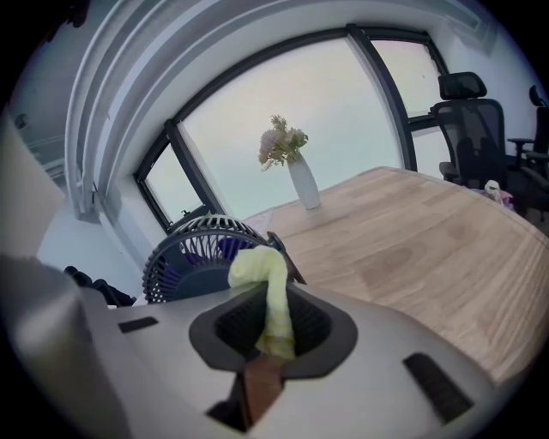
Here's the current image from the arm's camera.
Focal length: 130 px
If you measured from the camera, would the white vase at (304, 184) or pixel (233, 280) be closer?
pixel (233, 280)
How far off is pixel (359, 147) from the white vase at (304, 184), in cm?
76.0
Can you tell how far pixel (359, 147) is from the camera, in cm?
79.0
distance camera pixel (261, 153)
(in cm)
41.8
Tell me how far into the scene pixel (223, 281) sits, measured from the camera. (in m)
0.105
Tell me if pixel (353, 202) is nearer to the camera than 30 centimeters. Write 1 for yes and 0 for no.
0
